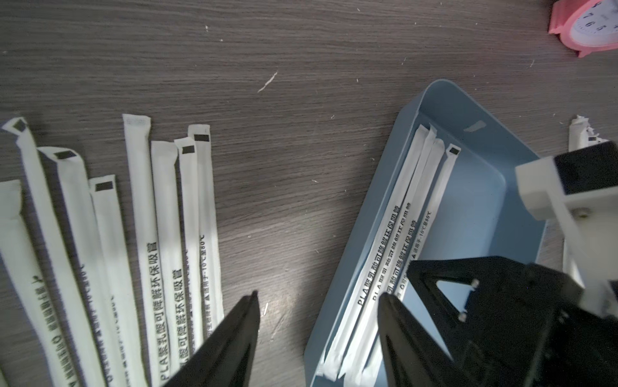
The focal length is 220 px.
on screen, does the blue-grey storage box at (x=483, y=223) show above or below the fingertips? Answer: Above.
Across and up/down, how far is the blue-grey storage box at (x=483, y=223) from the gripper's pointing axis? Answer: Right by 19.2 cm and down by 5.5 cm.
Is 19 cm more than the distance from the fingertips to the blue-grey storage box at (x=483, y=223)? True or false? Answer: False.
